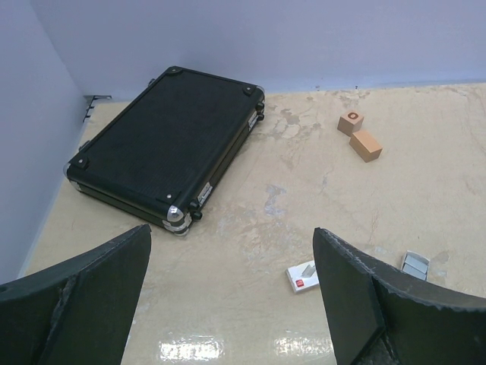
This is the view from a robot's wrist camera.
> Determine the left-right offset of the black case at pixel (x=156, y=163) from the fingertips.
left by 122 millimeters
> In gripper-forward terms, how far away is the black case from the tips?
227 millimeters
